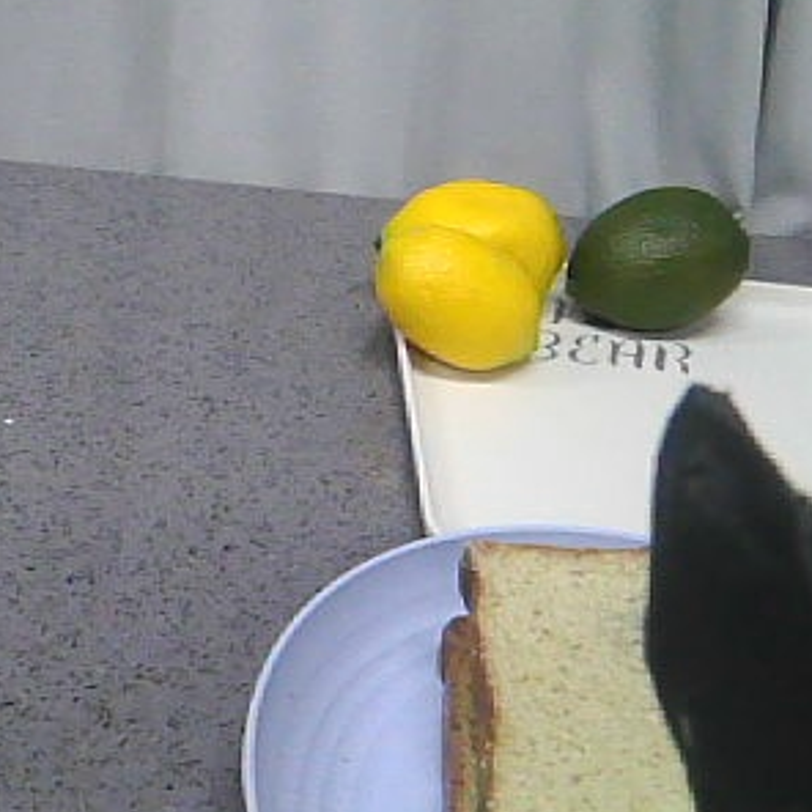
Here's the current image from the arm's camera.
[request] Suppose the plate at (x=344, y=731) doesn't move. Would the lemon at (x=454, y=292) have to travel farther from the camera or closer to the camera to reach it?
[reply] closer
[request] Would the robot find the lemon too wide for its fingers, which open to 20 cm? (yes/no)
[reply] No
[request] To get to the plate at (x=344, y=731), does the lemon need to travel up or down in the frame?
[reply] down
